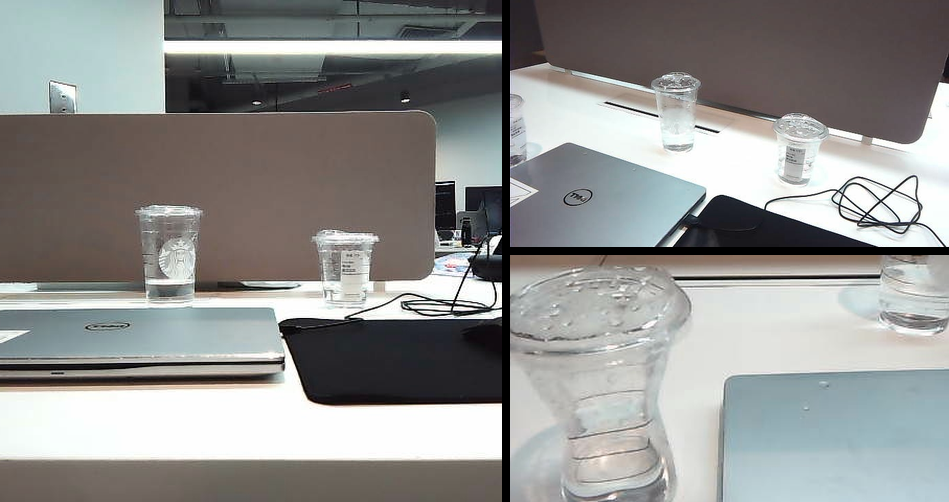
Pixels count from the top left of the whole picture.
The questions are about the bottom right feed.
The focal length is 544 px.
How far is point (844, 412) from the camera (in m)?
0.358
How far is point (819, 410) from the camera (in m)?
0.358
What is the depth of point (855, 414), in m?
0.356
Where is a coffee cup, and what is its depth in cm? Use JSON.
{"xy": [599, 393], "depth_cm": 24.5}
